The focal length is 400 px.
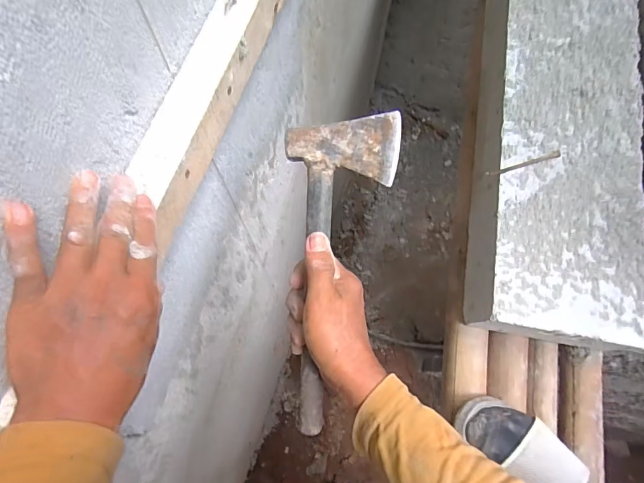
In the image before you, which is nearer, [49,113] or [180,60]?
[49,113]

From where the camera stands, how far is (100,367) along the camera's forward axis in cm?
23.2

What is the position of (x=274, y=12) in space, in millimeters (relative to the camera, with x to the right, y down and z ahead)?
(-49, -236, 426)

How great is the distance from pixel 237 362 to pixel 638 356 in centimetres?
80.4

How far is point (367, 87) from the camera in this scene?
2.075m

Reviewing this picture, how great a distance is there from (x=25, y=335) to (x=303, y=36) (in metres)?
0.624

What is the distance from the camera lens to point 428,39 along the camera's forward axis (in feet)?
6.557

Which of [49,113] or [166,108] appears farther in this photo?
[166,108]

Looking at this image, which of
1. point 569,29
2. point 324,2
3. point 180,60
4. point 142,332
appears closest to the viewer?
point 142,332

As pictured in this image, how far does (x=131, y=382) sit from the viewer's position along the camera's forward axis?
0.798 feet

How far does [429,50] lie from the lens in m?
2.035

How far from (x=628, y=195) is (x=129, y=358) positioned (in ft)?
1.919

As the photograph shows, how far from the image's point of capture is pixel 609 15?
591mm

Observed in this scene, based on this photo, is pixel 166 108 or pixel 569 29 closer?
pixel 166 108

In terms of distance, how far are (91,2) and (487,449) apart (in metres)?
0.519

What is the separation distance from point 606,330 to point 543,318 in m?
0.082

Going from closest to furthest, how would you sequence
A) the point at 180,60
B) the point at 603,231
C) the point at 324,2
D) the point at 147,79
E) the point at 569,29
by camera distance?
the point at 147,79 < the point at 180,60 < the point at 603,231 < the point at 569,29 < the point at 324,2

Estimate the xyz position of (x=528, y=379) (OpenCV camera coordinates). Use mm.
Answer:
(272, 182, 527)

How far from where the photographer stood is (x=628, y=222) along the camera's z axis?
503 mm

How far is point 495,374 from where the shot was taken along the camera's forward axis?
515 mm

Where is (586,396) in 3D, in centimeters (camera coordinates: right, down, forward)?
(34.3, 20.2, 52.0)

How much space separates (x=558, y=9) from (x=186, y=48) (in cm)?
52.8

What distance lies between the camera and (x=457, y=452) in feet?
0.928
